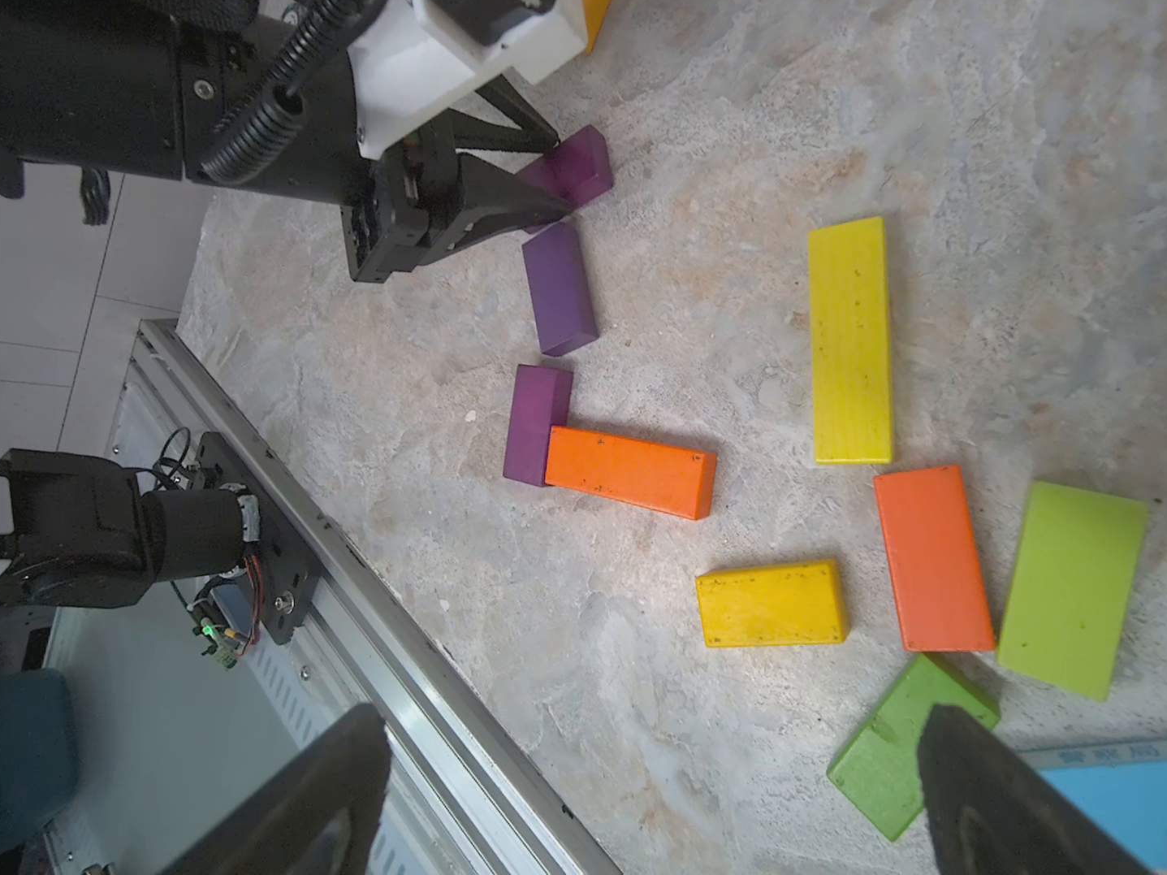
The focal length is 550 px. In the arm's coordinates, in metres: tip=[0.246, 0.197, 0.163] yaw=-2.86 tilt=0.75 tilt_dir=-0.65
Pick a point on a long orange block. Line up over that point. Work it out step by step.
Long orange block: at (641, 474)
Spot straight below the gripper: (828, 593)
Error right in the image ≈ -0.086 m
Error up in the image ≈ 0.044 m
Image right, in the arm's axes = (cos(yaw), sin(yaw)) = (cos(-2.86), sin(-2.86)) = (-0.961, -0.278)
Image up, in the arm's axes = (-sin(yaw), cos(yaw)) = (0.278, -0.961)
Move = error right × image right + error up × image up = -0.086 × (-0.961, -0.278) + 0.044 × (0.278, -0.961) = (0.095, -0.018) m
Goal = tip + move = (0.246, 0.197) + (0.095, -0.018) = (0.341, 0.179) m
Distance to move = √(0.095² + (-0.018)²) = 0.097 m
Already lined up (within 0.02 m)? 0.097 ≥ 0.02, so no
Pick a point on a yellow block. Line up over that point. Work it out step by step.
Yellow block: at (847, 250)
Spot straight below the gripper: (828, 593)
Error right in the image ≈ 0.012 m
Error up in the image ≈ 0.128 m
Image right, in the arm's axes = (cos(yaw), sin(yaw)) = (cos(-2.86), sin(-2.86)) = (-0.961, -0.278)
Image up, in the arm's axes = (-sin(yaw), cos(yaw)) = (0.278, -0.961)
Move = error right × image right + error up × image up = 0.012 × (-0.961, -0.278) + 0.128 × (0.278, -0.961) = (0.024, -0.126) m
Goal = tip + move = (0.246, 0.197) + (0.024, -0.126) = (0.270, 0.071) m
Distance to move = √(0.024² + (-0.126)²) = 0.128 m
Already lined up (within 0.02 m)? 0.128 ≥ 0.02, so no
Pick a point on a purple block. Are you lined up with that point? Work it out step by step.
Purple block: at (555, 260)
Spot straight below the gripper: (828, 593)
Error right in the image ≈ -0.139 m
Error up in the image ≈ 0.152 m
Image right, in the arm's axes = (cos(yaw), sin(yaw)) = (cos(-2.86), sin(-2.86)) = (-0.961, -0.278)
Image up, in the arm's axes = (-sin(yaw), cos(yaw)) = (0.278, -0.961)
Move = error right × image right + error up × image up = -0.139 × (-0.961, -0.278) + 0.152 × (0.278, -0.961) = (0.176, -0.107) m
Goal = tip + move = (0.246, 0.197) + (0.176, -0.107) = (0.422, 0.090) m
Distance to move = √(0.176² + (-0.107)²) = 0.206 m
Lined up (within 0.02 m)? 0.206 ≥ 0.02, so no
